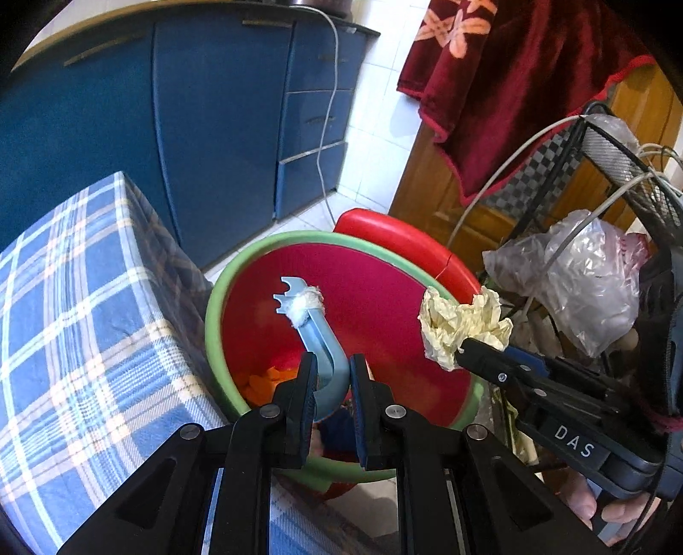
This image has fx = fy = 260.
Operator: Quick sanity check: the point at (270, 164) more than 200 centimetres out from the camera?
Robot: nope
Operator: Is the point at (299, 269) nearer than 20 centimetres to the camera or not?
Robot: nope
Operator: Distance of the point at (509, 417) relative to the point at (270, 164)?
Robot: Close to 89.3 centimetres.
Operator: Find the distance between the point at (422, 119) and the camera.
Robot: The camera is 50.5 centimetres from the point at (422, 119).
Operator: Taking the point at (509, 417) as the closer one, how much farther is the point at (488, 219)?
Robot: My estimate is 44.5 centimetres.
